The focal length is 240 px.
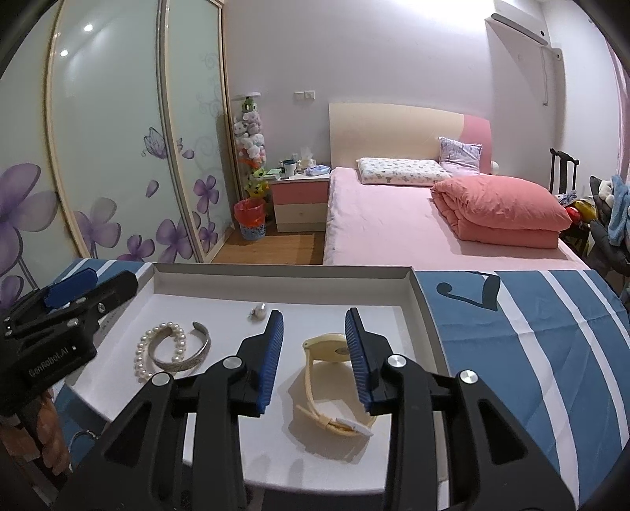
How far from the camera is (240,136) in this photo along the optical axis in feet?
5.77

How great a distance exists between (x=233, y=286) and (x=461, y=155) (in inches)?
81.49

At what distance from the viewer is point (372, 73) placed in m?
1.55

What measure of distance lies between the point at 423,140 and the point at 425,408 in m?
2.14

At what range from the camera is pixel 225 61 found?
153.4cm

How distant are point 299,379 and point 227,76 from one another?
7.756 feet

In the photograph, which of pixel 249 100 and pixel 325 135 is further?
pixel 325 135

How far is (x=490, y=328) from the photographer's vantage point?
0.20 meters

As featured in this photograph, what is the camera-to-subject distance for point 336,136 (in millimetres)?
1824

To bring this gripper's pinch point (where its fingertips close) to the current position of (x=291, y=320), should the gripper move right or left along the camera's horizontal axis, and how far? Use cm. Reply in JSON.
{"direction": "left", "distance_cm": 2.4}

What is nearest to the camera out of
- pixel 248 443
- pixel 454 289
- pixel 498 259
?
pixel 248 443

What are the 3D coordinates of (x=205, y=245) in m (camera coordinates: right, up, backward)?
(-0.802, 0.068, -1.660)

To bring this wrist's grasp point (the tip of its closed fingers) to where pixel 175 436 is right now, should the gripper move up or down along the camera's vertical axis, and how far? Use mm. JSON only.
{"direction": "down", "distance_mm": 19}

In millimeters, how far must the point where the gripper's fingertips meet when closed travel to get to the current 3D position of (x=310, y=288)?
133

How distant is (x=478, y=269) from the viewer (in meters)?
0.77

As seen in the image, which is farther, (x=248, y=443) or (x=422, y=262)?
(x=422, y=262)

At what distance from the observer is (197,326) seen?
22.0cm

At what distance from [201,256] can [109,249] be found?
0.78 meters

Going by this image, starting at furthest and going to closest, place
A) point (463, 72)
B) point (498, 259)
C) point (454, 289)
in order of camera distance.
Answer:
point (463, 72) → point (498, 259) → point (454, 289)

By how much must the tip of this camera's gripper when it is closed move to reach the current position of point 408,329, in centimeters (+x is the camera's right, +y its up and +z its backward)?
(8.9, -3.5, -8.5)

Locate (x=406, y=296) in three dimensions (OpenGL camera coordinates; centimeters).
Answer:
(9.7, -4.3, -24.2)

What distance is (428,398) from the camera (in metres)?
0.06

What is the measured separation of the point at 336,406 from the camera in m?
0.16

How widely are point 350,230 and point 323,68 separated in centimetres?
152.7

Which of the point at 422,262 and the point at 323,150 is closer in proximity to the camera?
the point at 422,262

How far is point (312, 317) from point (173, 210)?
1.41 meters

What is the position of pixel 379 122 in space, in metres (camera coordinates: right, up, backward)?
(0.529, 1.078, -1.719)
